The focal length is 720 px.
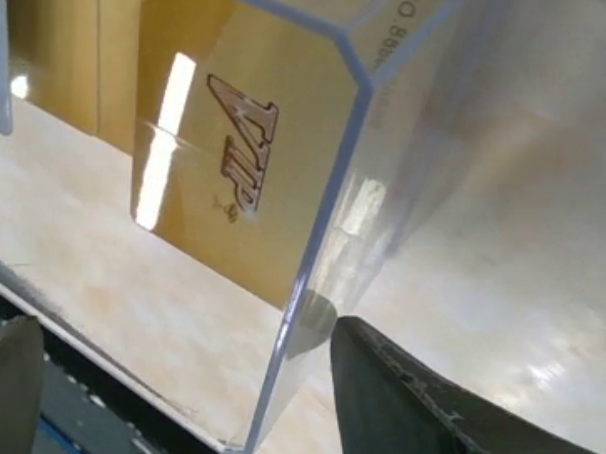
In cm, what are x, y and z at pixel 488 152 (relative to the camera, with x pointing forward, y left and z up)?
(14.8, -3.6, 1.5)

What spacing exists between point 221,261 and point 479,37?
7.2 centimetres

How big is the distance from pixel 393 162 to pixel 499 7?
0.038m

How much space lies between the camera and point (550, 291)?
16.0cm

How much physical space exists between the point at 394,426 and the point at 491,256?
66mm

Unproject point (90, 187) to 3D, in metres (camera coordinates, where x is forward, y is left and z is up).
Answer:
(0.224, 0.068, 0.013)

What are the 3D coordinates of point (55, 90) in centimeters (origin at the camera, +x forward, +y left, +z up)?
(16.8, 6.0, 3.3)

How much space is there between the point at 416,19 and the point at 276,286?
0.066 metres

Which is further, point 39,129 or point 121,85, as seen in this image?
point 39,129

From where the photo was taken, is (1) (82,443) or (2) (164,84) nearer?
(2) (164,84)

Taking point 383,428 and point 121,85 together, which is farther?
point 121,85

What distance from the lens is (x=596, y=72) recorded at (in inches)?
5.10

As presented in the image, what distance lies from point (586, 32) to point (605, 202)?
33 mm

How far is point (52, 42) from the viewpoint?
15.8 centimetres

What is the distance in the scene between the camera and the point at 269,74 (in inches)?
5.10

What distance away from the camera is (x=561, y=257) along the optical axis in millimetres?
154

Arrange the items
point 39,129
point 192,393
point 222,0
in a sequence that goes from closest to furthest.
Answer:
1. point 222,0
2. point 39,129
3. point 192,393

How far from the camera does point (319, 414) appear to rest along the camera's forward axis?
0.230 metres

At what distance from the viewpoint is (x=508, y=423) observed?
3.72 inches

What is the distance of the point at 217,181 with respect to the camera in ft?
0.495

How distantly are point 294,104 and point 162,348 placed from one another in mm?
151

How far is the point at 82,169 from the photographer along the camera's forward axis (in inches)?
8.67

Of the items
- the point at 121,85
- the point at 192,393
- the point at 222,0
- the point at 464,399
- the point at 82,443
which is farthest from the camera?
the point at 82,443
